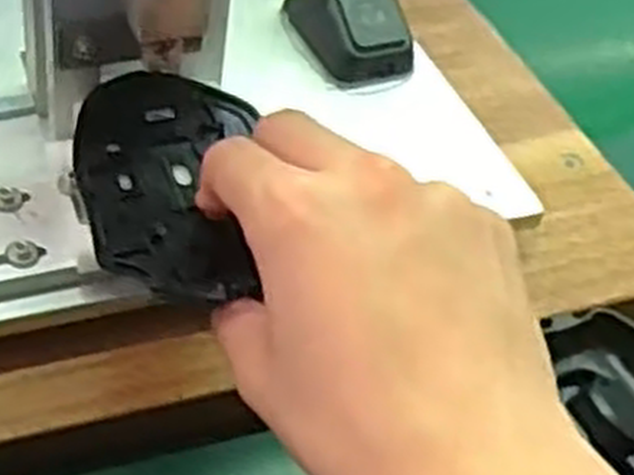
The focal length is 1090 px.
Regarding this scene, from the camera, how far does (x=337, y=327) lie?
0.289 meters

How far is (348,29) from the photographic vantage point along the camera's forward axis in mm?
501

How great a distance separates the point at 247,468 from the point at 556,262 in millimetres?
160

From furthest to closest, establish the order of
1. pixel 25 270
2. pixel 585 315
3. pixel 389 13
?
pixel 389 13 > pixel 585 315 > pixel 25 270

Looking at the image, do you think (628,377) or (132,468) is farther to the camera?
(628,377)

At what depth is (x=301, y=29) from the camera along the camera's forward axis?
0.523 meters

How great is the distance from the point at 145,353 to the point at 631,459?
0.588ft

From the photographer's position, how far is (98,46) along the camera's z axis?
1.323ft

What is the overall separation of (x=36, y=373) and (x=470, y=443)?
0.629ft

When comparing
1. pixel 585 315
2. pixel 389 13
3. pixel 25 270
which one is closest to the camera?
pixel 25 270

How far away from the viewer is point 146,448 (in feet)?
1.363

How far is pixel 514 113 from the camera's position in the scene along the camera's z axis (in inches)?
21.56

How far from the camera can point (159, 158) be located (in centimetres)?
39.7

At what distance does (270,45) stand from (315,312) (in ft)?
0.846

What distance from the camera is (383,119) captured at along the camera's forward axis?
492 mm

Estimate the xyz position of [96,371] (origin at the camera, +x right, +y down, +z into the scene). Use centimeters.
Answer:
(-8.4, 5.2, 41.1)

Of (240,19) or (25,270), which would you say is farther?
(240,19)

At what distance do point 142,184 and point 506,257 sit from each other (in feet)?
0.448

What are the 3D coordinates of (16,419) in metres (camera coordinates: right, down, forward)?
(-0.111, 0.068, 0.394)

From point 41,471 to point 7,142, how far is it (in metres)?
0.145

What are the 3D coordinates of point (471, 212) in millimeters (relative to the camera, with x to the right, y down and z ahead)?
(41, -7, 315)

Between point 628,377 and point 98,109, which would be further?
point 628,377

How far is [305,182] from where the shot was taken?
30.2cm
